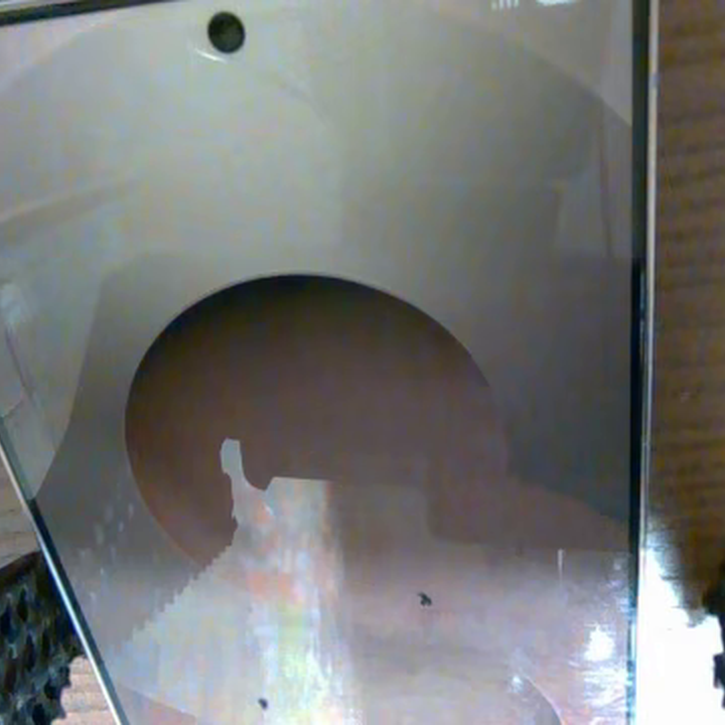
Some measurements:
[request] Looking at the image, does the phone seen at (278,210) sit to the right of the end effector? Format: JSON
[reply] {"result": false}
